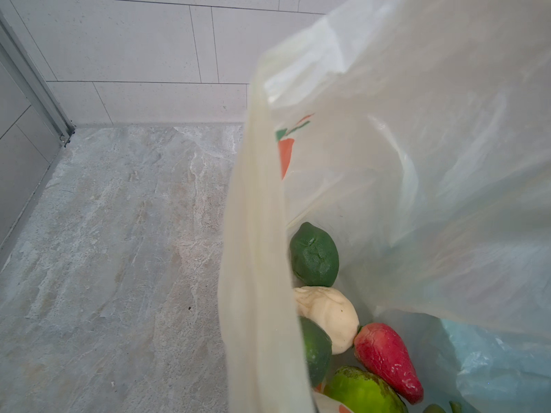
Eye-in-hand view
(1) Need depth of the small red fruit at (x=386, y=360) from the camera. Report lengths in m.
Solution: It's roughly 0.19 metres from the lens.
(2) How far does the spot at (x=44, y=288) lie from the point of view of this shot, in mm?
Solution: Somewhere near 291 millimetres.
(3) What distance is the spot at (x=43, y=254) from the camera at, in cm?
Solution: The spot at (x=43, y=254) sits about 32 centimetres away.
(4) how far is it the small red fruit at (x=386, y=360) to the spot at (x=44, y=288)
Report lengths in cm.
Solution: roughly 40 centimetres
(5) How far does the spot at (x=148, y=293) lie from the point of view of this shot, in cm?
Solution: Maybe 29 centimetres.
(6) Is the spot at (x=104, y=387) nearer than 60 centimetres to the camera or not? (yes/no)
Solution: yes
